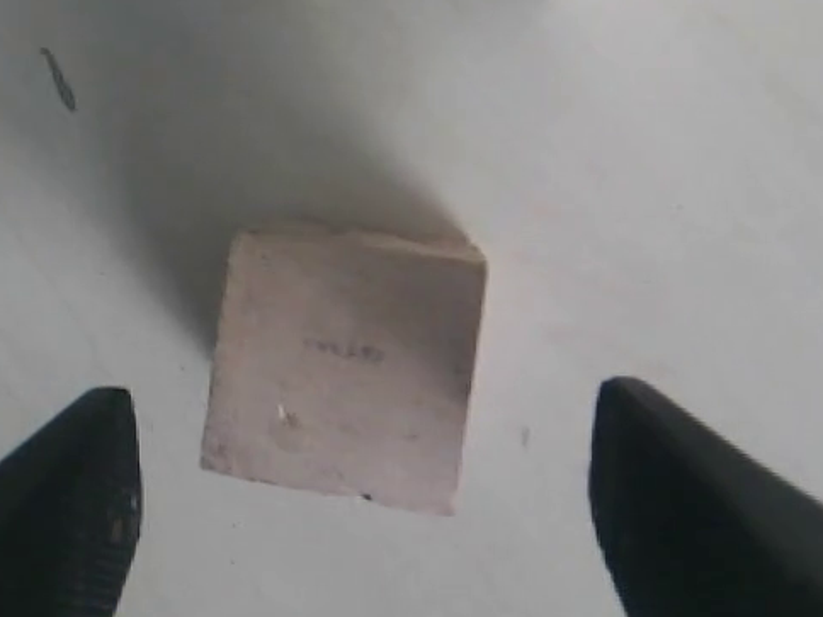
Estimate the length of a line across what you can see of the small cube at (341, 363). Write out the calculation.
True span ≈ 3.8 cm
Edges: (218, 346), (470, 382)
Apparent span = √((470 - 218)² + (382 - 346)²) = 255 px
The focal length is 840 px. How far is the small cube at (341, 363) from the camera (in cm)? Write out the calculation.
Depth = focal length × true span / apparent span = 840 × 3.8 / 255 = 12.5 cm
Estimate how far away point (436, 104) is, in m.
0.16
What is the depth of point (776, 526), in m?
0.08
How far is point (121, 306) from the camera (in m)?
0.17
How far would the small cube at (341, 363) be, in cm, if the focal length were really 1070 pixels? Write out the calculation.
Depth = focal length × true span / apparent span = 1070 × 3.8 / 255 = 15.9 cm
